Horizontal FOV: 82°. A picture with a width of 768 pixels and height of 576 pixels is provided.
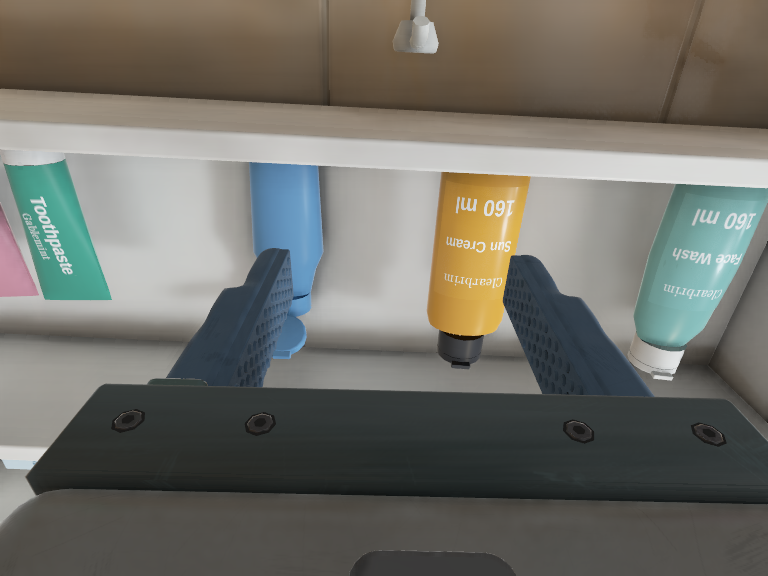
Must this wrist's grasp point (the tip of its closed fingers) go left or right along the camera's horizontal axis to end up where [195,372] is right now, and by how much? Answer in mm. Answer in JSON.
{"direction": "left", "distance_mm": 47}

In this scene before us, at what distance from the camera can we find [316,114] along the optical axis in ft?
0.91

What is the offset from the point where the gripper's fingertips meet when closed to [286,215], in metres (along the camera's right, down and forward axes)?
(-0.077, -0.049, 0.162)

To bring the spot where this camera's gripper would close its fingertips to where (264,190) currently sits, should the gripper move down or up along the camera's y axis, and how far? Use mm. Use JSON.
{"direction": "up", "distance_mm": 66}

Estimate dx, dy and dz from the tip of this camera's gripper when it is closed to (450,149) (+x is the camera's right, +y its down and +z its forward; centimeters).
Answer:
(2.6, -6.1, 4.5)

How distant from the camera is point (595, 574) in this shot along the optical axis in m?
0.05

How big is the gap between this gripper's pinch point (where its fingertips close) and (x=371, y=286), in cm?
22.7

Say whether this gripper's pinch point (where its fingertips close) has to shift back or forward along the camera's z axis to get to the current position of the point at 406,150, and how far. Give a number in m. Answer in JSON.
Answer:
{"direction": "forward", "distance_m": 0.045}

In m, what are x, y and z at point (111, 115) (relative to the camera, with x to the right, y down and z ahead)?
(-0.142, -0.090, 0.232)

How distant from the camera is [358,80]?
0.32 m

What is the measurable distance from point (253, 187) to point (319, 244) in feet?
0.21

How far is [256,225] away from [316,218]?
0.149ft

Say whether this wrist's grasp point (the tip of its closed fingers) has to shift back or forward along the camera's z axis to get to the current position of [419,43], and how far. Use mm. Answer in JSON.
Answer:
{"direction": "forward", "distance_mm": 54}

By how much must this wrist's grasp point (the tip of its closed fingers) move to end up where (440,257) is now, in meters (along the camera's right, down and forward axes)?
(0.032, -0.016, 0.134)

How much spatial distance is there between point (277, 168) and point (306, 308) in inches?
4.64

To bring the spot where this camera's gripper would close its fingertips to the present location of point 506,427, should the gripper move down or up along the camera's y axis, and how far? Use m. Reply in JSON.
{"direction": "down", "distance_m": 0.027}

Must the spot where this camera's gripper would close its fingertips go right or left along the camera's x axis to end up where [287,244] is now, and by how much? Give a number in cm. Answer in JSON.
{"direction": "left", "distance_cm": 7.9}

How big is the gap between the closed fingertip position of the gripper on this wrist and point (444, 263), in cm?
13.8

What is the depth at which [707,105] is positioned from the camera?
324 millimetres

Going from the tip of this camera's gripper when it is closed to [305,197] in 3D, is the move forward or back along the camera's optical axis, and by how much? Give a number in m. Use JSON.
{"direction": "forward", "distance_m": 0.160}
